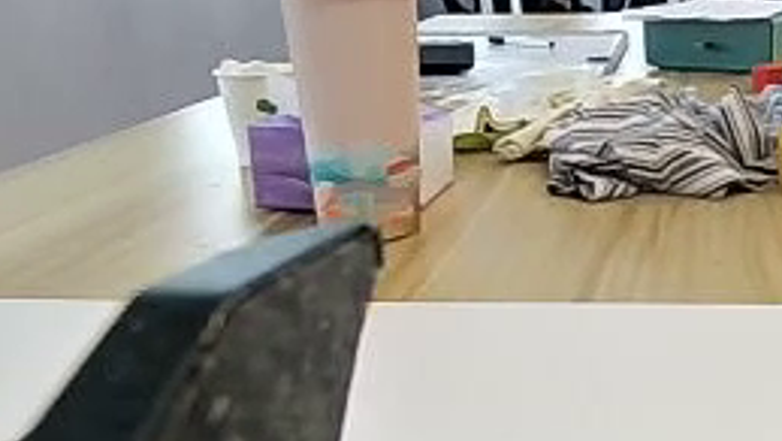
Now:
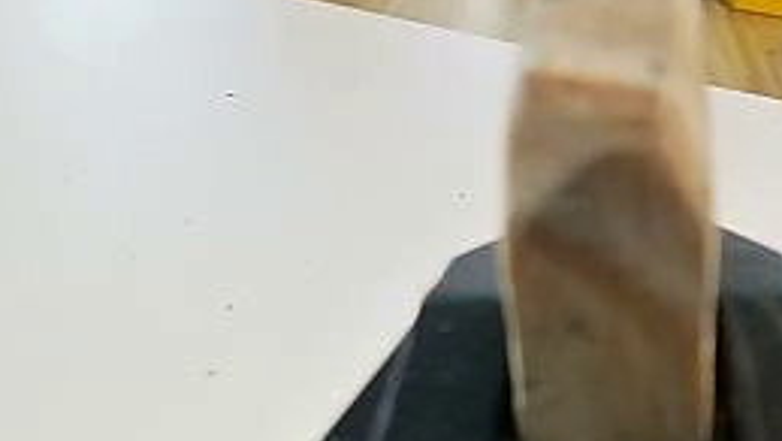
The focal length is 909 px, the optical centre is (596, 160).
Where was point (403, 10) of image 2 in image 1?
[429, 289]
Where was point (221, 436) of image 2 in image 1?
out of view
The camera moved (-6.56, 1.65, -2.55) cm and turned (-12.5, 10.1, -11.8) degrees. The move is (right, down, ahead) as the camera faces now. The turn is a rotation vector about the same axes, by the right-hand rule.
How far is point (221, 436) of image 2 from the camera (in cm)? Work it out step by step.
Same point in image 1: out of view, so can't triangulate
Depth by eye ≈ 20.0 cm
